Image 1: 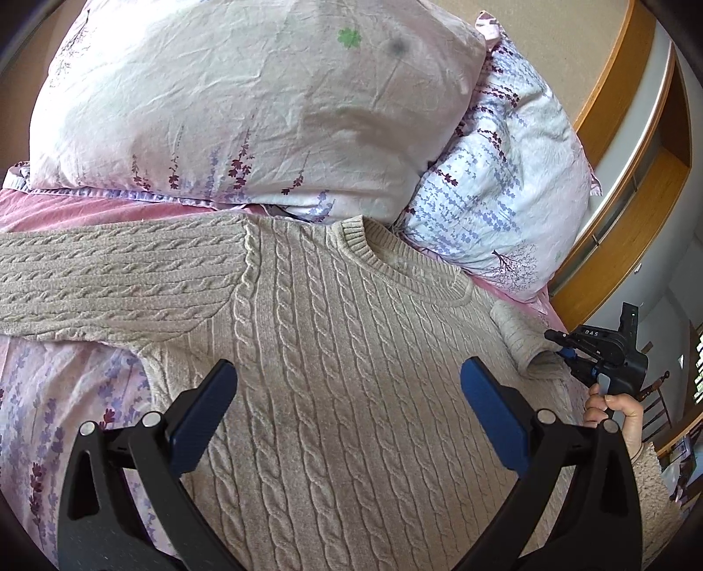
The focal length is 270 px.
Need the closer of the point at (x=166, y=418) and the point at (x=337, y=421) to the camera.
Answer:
the point at (x=166, y=418)
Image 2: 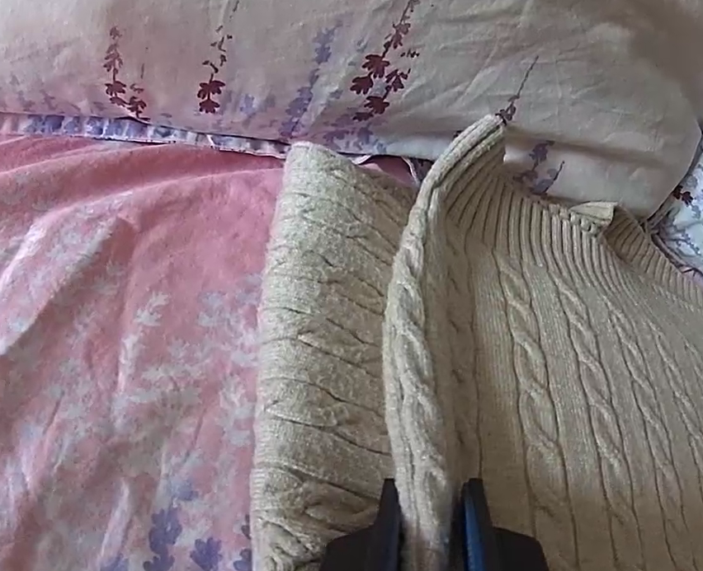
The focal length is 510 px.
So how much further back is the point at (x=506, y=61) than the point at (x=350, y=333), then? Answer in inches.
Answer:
1.8in
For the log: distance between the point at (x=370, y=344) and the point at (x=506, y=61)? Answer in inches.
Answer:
5.3in
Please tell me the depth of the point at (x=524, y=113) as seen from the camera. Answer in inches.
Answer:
8.3in
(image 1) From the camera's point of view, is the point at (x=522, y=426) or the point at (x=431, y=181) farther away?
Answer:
the point at (x=431, y=181)
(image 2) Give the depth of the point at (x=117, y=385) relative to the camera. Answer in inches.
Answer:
5.4in
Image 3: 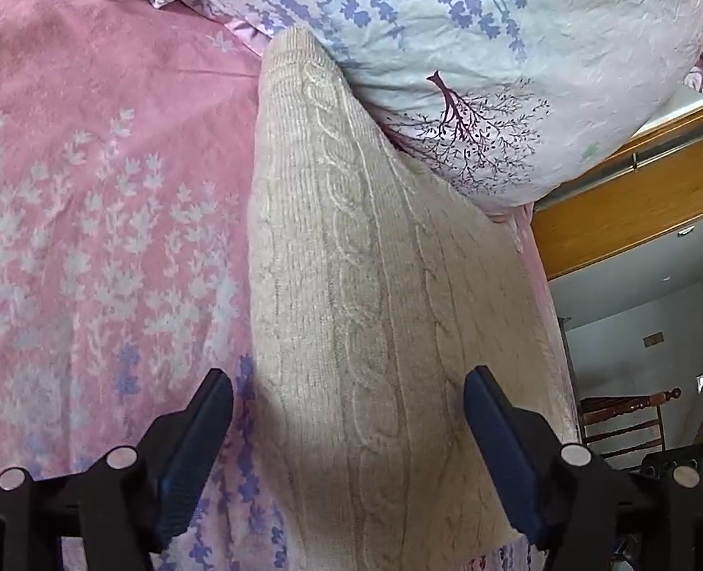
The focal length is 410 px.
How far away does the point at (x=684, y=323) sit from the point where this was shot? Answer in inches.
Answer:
110.4in
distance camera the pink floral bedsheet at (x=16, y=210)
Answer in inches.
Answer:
3.6in
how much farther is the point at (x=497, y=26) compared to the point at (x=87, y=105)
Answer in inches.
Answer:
2.6in
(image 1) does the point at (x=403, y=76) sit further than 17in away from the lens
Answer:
no
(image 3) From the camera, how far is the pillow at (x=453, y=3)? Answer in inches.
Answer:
6.6in
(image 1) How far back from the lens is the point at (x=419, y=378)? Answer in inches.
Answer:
8.6in
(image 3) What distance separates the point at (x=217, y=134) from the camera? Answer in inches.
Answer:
6.4in
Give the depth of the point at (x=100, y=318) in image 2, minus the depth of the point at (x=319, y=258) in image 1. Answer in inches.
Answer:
-4.5in
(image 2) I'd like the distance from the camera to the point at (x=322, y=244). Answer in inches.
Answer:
6.6in
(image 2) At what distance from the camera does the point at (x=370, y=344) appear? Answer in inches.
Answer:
5.8in
